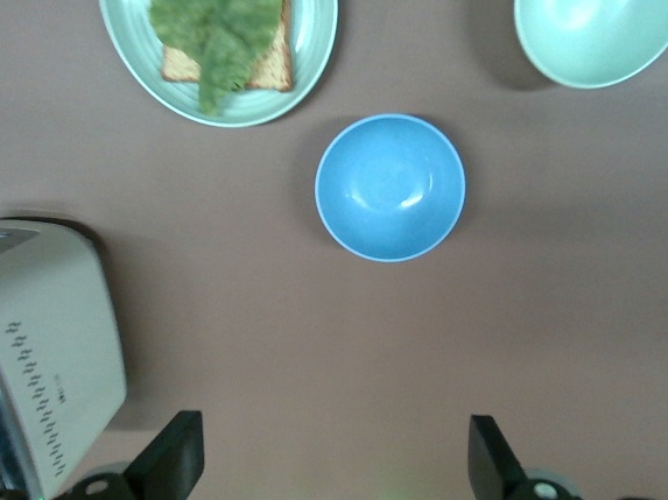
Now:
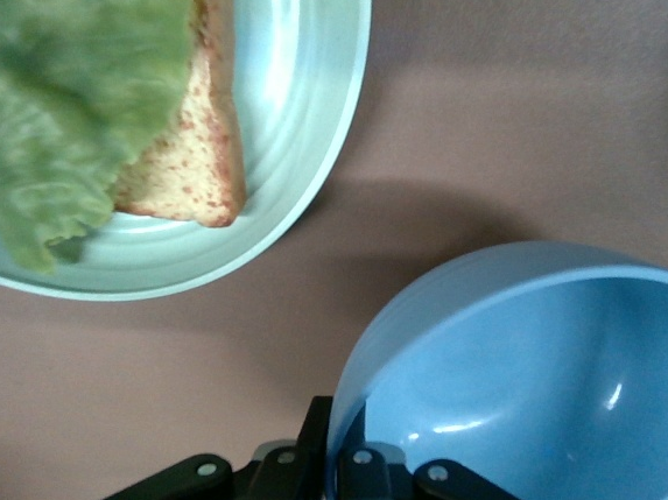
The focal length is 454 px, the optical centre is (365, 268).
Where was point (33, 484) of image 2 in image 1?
[167, 273]
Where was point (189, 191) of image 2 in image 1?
[273, 75]
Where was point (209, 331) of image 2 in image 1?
[271, 161]
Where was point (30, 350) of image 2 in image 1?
[184, 177]
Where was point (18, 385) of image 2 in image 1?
[173, 200]
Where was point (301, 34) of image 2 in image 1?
[314, 18]
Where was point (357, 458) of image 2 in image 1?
on the gripper
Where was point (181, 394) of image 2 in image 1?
[254, 202]
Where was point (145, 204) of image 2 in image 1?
[256, 82]
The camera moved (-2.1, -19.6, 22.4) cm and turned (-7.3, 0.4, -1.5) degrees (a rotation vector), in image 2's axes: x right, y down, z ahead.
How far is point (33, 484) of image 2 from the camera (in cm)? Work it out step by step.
Same point in image 1: (167, 273)
Lens distortion: small
With the camera's turn undone = (167, 273) rotated by (7.3, -0.4, 1.5) degrees = (162, 210)
Parallax in y = 210 − 484 = -274 px
Pixels from centre = 210 − 268 = -58 px
Depth = (focal length × move down − pixels from centre × move ahead) ÷ parallax = (454 × (-19.6) − (-58) × 22.4) ÷ (-274) = (-8898.4 − (-1299.2)) ÷ (-274) = -7599.2 ÷ (-274) = 27.7 cm
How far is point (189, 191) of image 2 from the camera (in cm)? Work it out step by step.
Same point in image 1: (273, 75)
Lens distortion: small
With the camera's turn undone = (273, 75) rotated by (7.3, -0.4, 1.5) degrees = (270, -1)
Parallax in y = -1 − 191 = -192 px
Pixels from centre = -1 − 268 = -269 px
Depth = (focal length × move down − pixels from centre × move ahead) ÷ parallax = (454 × (-19.6) − (-269) × 22.4) ÷ (-192) = (-8898.4 − (-6025.6)) ÷ (-192) = -2872.8 ÷ (-192) = 15.0 cm
